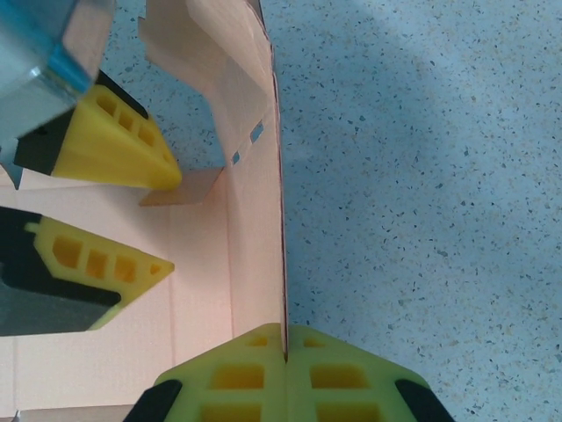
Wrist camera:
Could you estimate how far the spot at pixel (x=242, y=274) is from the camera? The z-distance from the camera to the spot at pixel (x=242, y=274) is 21.2 centimetres.
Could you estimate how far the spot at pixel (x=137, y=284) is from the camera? The z-distance from the camera to the spot at pixel (x=137, y=284) is 13.7 centimetres.
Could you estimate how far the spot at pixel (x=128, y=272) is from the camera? The z-distance from the camera to the spot at pixel (x=128, y=272) is 13.9 centimetres.
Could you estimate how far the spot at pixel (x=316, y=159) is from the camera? The z-distance from the camera to the spot at pixel (x=316, y=159) is 24.0 centimetres.
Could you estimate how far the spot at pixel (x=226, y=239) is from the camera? The z-distance from the camera to the spot at pixel (x=226, y=239) is 22.9 centimetres.
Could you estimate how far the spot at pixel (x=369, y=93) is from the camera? The z-distance from the camera to the spot at pixel (x=369, y=93) is 24.8 centimetres.
